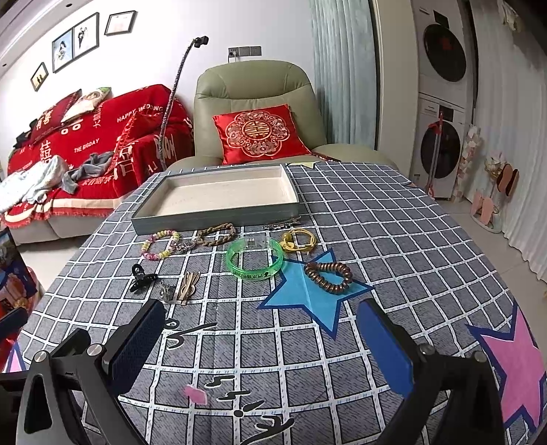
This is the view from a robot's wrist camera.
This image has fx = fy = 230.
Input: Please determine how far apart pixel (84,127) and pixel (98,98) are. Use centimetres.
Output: Somewhere around 27.1 cm.
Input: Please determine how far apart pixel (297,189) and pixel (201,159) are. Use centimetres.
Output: Somewhere around 66.0 cm.
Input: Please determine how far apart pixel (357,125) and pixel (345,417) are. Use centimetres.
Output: Somewhere around 124.2 cm.
